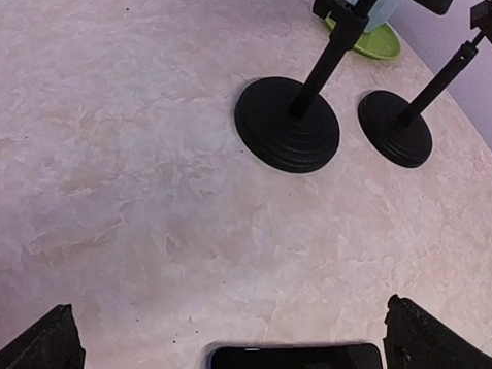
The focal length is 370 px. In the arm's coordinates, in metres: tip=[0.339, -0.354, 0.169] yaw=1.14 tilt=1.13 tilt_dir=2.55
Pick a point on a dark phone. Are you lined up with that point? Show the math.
Dark phone: pixel (333, 368)
Spot straight below the gripper: (158, 358)
Error right in the picture ≈ 0.133 m
Error up in the picture ≈ -0.011 m
Picture right, in the arm's axes = (cos(yaw), sin(yaw)) = (cos(1.14), sin(1.14)) = (0.418, 0.909)
Picture up, in the arm's axes = (-sin(yaw), cos(yaw)) = (-0.909, 0.418)
Move = error right × picture right + error up × picture up = 0.133 × (0.418, 0.909) + (-0.011) × (-0.909, 0.418) = (0.066, 0.116) m
New position = tip + move = (0.339, -0.354) + (0.066, 0.116) = (0.405, -0.238) m
Length of the move = √(0.066² + 0.116²) = 0.133 m
Lined up (within 0.02 m)? 0.133 ≥ 0.02, so no
